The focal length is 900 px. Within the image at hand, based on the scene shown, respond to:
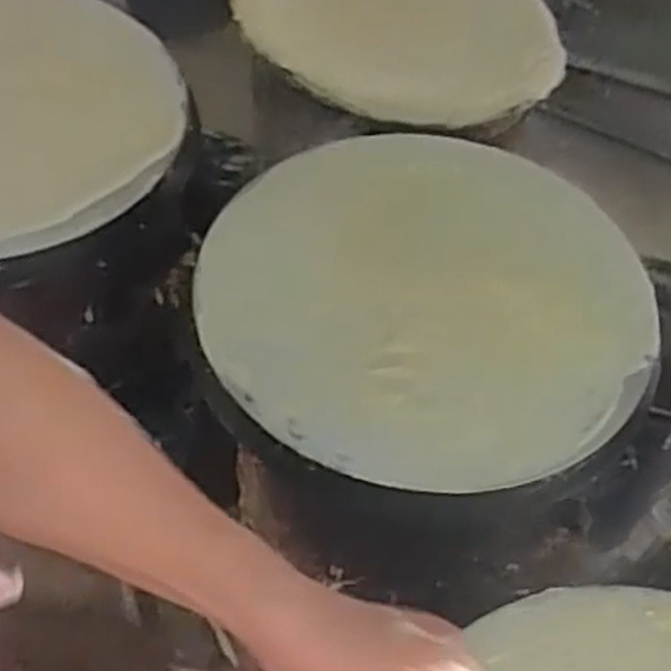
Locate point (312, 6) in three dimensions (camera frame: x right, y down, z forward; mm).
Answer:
(-26, -386, 1102)

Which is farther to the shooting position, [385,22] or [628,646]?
[385,22]

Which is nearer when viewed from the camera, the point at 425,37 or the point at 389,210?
the point at 389,210

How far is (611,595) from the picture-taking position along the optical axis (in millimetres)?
627

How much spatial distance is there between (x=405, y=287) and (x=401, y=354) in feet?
0.220

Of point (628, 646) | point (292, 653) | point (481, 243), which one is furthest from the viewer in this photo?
point (481, 243)

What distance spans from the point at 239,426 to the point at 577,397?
0.898 ft

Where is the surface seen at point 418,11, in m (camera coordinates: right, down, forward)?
(0.101, -0.388, 1.118)

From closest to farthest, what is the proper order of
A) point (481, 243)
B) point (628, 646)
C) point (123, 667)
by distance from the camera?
point (628, 646), point (481, 243), point (123, 667)

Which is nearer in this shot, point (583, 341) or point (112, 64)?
point (583, 341)

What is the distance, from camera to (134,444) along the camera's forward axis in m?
0.436

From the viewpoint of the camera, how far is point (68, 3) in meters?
1.008

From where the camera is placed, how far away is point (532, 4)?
114.9cm

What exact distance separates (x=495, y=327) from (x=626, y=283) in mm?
124

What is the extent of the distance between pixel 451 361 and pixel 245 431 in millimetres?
175

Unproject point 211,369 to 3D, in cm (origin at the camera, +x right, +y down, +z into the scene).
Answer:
(-9.8, 2.8, 72.8)

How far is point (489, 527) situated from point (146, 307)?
1.367 ft

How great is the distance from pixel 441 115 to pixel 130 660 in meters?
0.909

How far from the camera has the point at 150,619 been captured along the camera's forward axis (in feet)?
4.549

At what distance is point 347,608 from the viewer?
0.418 meters

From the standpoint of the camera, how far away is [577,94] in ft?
7.339

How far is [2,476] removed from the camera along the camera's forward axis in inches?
16.50

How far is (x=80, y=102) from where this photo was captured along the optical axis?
999 mm
